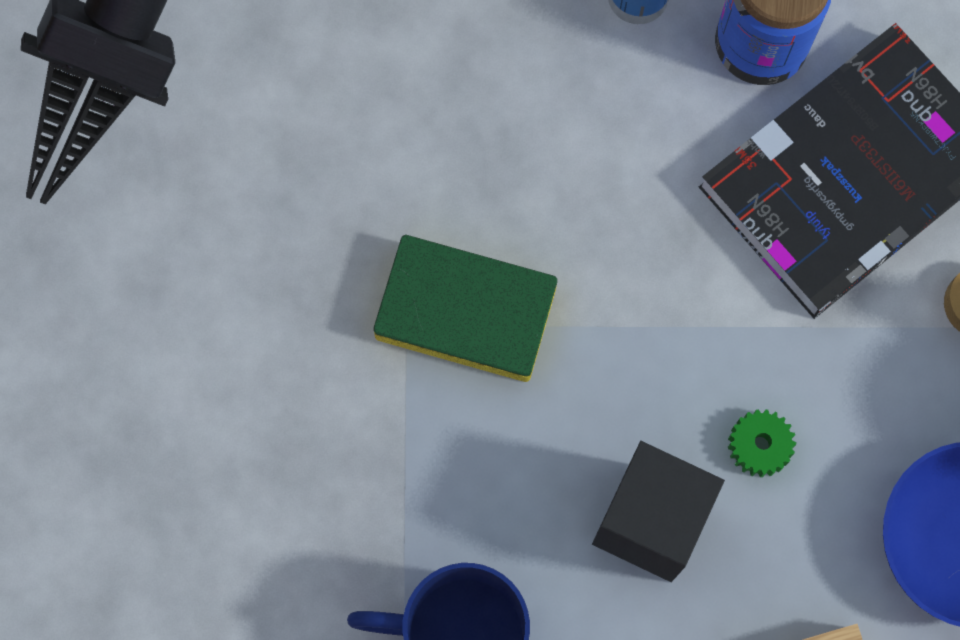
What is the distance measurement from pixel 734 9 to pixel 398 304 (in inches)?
11.69

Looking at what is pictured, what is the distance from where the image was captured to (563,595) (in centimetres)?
135.7

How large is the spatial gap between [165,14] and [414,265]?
0.859 ft

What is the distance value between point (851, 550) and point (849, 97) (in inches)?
12.24

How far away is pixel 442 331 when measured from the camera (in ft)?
4.503

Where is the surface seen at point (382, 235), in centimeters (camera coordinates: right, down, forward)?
(-6.7, -5.8, 141.4)

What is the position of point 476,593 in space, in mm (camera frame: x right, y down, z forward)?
(-2, 180, 1353)

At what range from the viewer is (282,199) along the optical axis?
1.420 m

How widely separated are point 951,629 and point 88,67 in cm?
66.3

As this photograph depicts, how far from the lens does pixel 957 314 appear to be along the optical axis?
4.542 ft

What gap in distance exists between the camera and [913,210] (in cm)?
139.6

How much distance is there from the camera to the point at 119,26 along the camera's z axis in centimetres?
119.0

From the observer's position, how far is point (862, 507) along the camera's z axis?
1372 mm

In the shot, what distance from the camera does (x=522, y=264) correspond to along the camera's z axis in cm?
141.0

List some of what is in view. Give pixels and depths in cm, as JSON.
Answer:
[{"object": "sponge", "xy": [465, 308], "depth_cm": 137.6}, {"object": "gear", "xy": [756, 455], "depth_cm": 136.4}]

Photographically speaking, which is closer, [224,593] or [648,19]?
[224,593]
